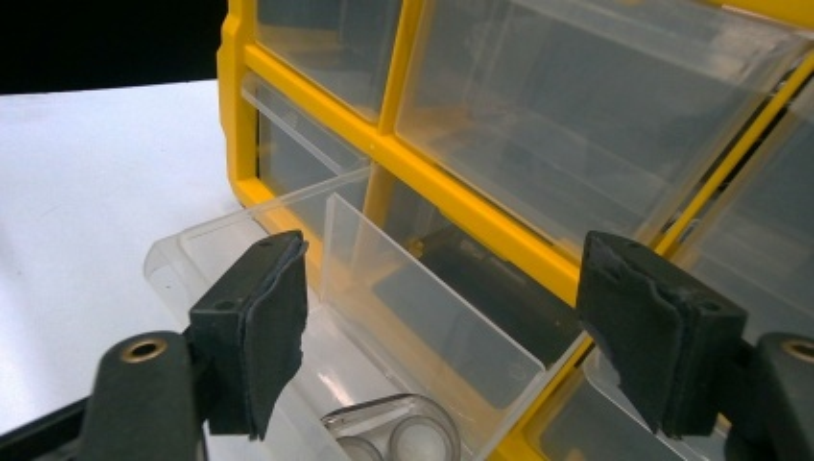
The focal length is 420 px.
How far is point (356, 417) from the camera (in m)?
0.168
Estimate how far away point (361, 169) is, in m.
0.198
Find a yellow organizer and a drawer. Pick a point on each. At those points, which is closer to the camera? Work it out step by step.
Yellow organizer: at (411, 87), depth ≈ 17.7 cm
Drawer: at (580, 100), depth ≈ 13.1 cm
Comparison: 13.1 < 17.7
Answer: drawer
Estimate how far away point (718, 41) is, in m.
0.100
